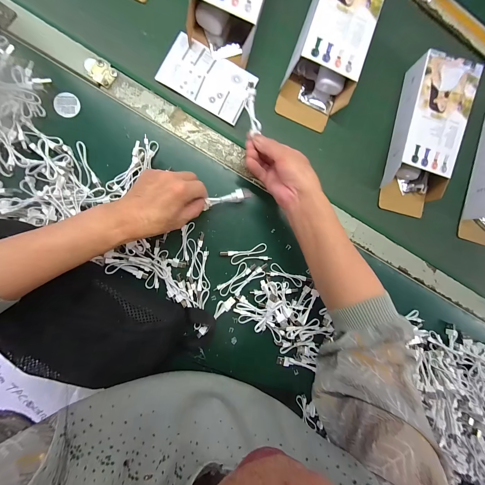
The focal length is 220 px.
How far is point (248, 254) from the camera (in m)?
0.356
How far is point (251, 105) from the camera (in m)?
0.302
